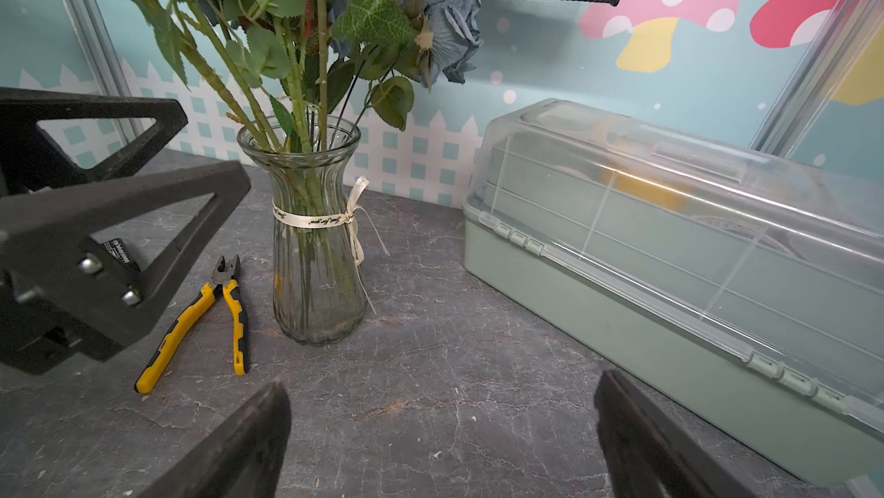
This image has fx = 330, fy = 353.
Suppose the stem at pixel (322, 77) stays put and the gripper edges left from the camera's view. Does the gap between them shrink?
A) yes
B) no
A
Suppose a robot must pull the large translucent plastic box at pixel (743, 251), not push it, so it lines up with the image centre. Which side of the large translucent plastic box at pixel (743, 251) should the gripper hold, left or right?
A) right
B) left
B
